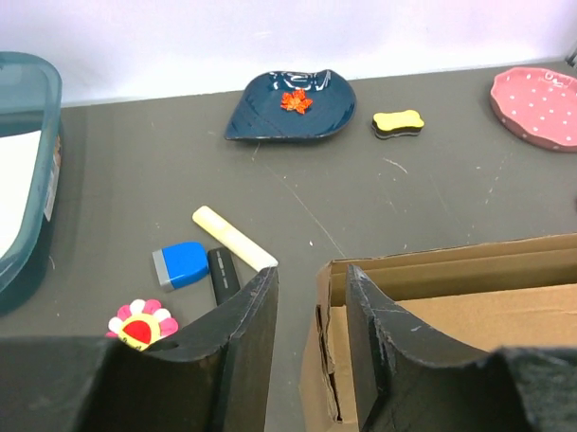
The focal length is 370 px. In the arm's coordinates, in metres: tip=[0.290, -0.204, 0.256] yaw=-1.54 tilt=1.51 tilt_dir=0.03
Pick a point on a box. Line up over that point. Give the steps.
Box: pixel (533, 291)
Where the gripper would land: (289, 402)
Offset right in the picture ≈ 0.136 m
Offset up in the picture ≈ 0.027 m
Picture right, in the arm's axes = (cos(yaw), sin(yaw)) = (cos(-1.54), sin(-1.54)) = (0.031, -1.000)
Picture up, in the arm's axes = (-sin(yaw), cos(yaw)) = (1.000, 0.031)
Move = offset right * picture right + offset up * picture up = 0.136 * (0.031, -1.000) + 0.027 * (1.000, 0.031) = (0.031, -0.135) m
Target = tip + move = (0.290, -0.204) + (0.031, -0.135) = (0.321, -0.339) m
Distance to move = sqrt(0.031^2 + (-0.135)^2) = 0.139 m
Lined up before moving (within 0.02 m)? 0.139 >= 0.02, so no
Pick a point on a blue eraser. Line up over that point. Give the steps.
Blue eraser: pixel (182, 264)
Where the gripper would land: (289, 402)
Offset right in the picture ≈ -0.118 m
Offset up in the picture ≈ 0.126 m
Picture right, in the arm's axes = (cos(yaw), sin(yaw)) = (cos(-1.54), sin(-1.54)) = (0.031, -1.000)
Picture up, in the arm's axes = (-sin(yaw), cos(yaw)) = (1.000, 0.031)
Move = offset right * picture right + offset up * picture up = -0.118 * (0.031, -1.000) + 0.126 * (1.000, 0.031) = (0.122, 0.122) m
Target = tip + move = (0.290, -0.204) + (0.122, 0.122) = (0.412, -0.082) m
Distance to move = sqrt(0.122^2 + 0.122^2) = 0.173 m
Lined up before moving (within 0.02 m)? 0.173 >= 0.02, so no
